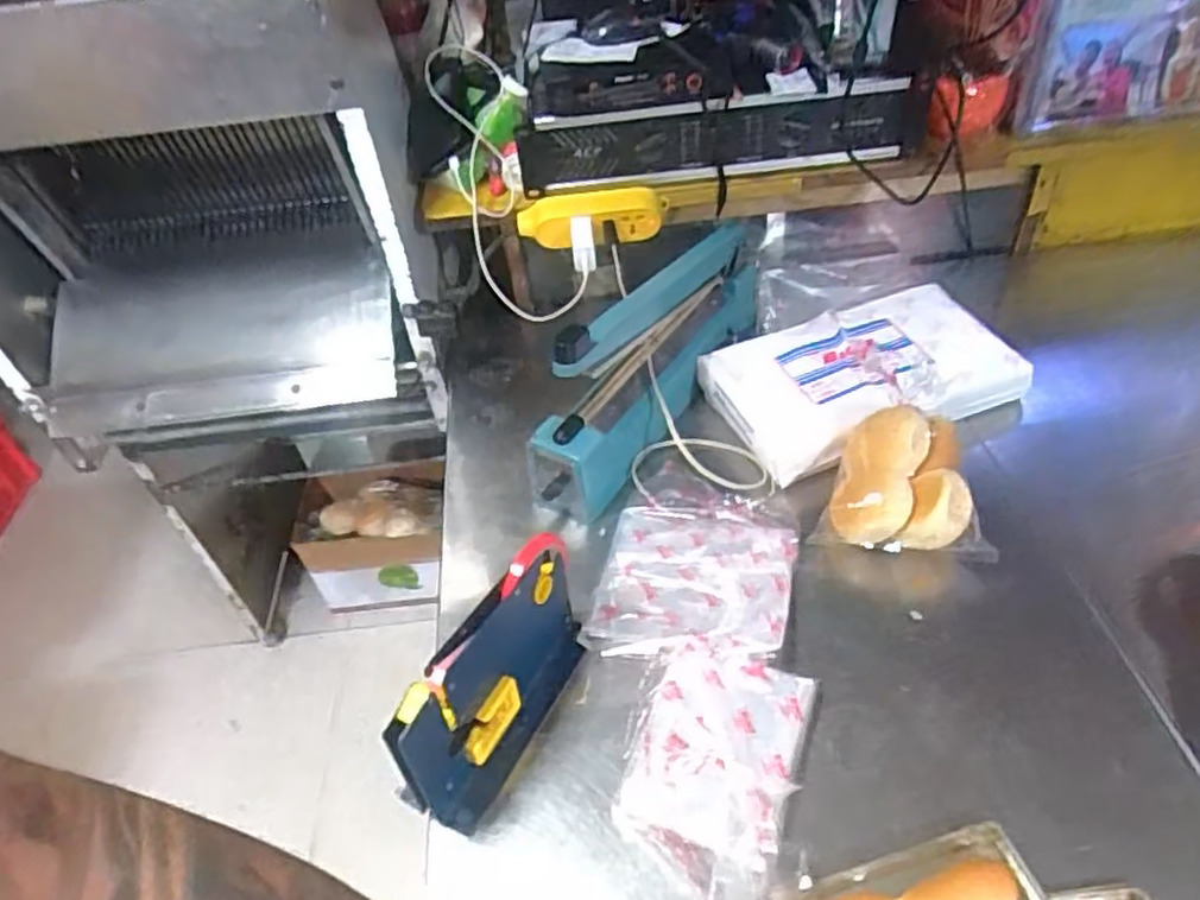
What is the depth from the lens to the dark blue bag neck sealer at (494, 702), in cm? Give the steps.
Edge pixels: (565, 553), (410, 803)
Real size across the line of sight ~ 24.3 cm
Size in pixels = sqrt((565 - 410)**2 + (803 - 553)**2) = 294 px
Focal length ~ 810 px
Depth = focal length * real size / size in pixels = 810 * 24.3 / 294 = 66.9 cm
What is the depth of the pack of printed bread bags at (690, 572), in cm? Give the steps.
Edge pixels: (599, 580), (792, 580)
Real size across the line of sight ~ 18.4 cm
Size in pixels = 792 - 599 = 193 px
Depth = focal length * real size / size in pixels = 810 * 18.4 / 193 = 77.2 cm
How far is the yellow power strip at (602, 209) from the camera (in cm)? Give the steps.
Edge pixels: (516, 226), (664, 211)
Real size across the line of sight ~ 17.8 cm
Size in pixels = sqrt((664 - 516)**2 + (226 - 211)**2) = 149 px
Depth = focal length * real size / size in pixels = 810 * 17.8 / 149 = 96.8 cm
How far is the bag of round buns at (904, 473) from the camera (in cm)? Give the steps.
Edge pixels: (812, 542), (989, 544)
Real size across the line of sight ~ 17.6 cm
Size in pixels = sqrt((989 - 812)**2 + (544 - 542)**2) = 177 px
Depth = focal length * real size / size in pixels = 810 * 17.6 / 177 = 80.5 cm
